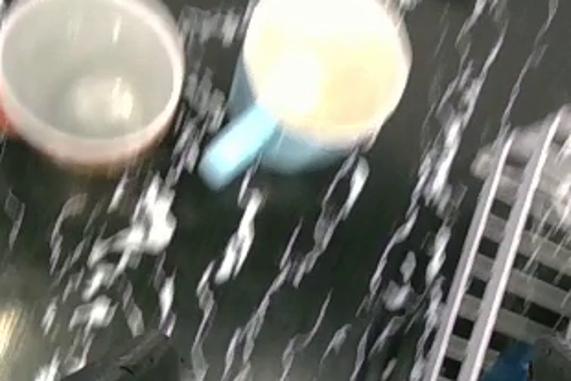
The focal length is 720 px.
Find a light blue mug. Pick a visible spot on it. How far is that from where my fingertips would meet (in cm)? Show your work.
Where the fingertips would meet: at (358, 350), depth ≈ 14.9 cm
Light blue mug: at (321, 74), depth ≈ 35.1 cm
Ahead = object depth − fingertip depth = 35.1 − 14.9 = 20.2 cm
Right of the fingertips ≈ -2.1 cm
Down from the fingertips ≈ -10.9 cm
Total distance = √(ahead² + right² + down²) = √(20.2² + (-2.1)² + (-10.9)²) = 23.0 cm
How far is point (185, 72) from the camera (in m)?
0.440
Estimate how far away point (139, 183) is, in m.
0.425
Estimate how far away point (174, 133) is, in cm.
43.4
